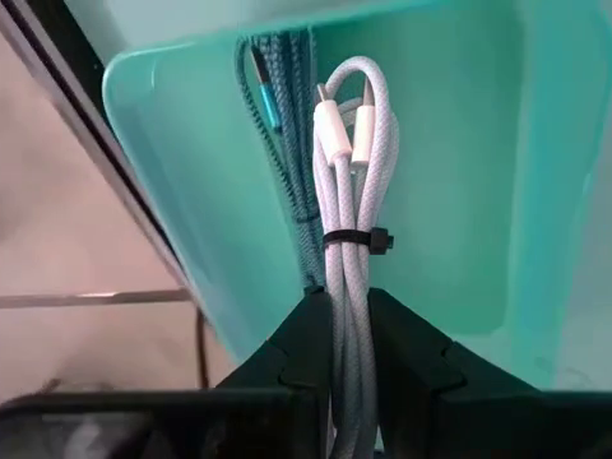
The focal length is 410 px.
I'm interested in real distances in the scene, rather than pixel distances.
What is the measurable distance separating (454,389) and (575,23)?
107mm

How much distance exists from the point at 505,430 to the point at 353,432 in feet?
0.15

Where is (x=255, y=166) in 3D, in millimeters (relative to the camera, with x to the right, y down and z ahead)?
(-21, -26, 172)

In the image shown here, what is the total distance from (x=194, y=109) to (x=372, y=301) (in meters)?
0.11

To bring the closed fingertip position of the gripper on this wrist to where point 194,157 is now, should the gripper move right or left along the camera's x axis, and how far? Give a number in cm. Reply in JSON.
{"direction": "left", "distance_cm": 5.9}

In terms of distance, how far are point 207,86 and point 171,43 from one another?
1.9cm

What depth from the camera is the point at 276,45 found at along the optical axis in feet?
0.42

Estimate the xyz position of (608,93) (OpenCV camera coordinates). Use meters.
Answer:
(0.084, -0.038, 0.113)

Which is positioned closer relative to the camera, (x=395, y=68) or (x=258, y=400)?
(x=258, y=400)

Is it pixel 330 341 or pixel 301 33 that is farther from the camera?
pixel 301 33

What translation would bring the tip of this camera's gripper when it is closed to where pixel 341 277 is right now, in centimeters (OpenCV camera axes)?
(-0.3, -0.9, -1.3)

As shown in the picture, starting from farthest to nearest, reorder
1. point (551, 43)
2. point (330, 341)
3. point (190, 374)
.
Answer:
point (190, 374), point (551, 43), point (330, 341)

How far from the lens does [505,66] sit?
0.410ft

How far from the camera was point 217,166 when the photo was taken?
7.01 inches

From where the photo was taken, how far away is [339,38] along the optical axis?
5.29 inches

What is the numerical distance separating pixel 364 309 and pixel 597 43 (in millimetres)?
96

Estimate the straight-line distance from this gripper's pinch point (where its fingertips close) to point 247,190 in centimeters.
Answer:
8.8

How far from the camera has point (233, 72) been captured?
0.15 meters

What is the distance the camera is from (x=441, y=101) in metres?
0.14

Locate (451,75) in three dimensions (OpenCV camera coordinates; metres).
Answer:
(0.047, -0.049, 0.132)

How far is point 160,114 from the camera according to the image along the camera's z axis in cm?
17.1

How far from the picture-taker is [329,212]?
0.343ft

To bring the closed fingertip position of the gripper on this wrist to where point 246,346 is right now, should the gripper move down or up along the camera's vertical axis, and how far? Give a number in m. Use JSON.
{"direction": "down", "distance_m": 0.032}

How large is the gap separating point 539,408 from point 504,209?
128 mm

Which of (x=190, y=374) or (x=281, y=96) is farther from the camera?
(x=190, y=374)

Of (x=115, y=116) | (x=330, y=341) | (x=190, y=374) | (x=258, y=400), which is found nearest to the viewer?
(x=258, y=400)

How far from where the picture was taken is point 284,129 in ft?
0.44
